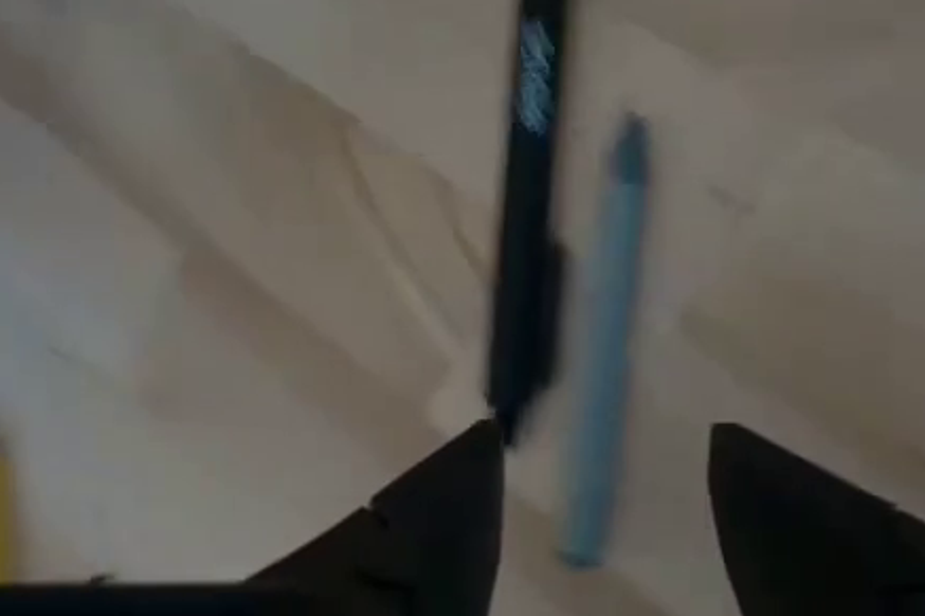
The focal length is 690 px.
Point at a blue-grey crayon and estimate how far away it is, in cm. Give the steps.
Pixel: (612, 280)
Opposite edges: (584, 567), (627, 120)
Span in the image = sqrt((627 - 584)^2 + (567 - 120)^2) = 449 px
Physical span ≈ 9.5 cm
Depth = focal length * physical span / span in the image = 690 * 9.5 / 449 = 14.6 cm
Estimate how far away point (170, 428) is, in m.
0.182
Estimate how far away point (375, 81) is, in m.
0.162
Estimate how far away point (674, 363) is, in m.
0.140
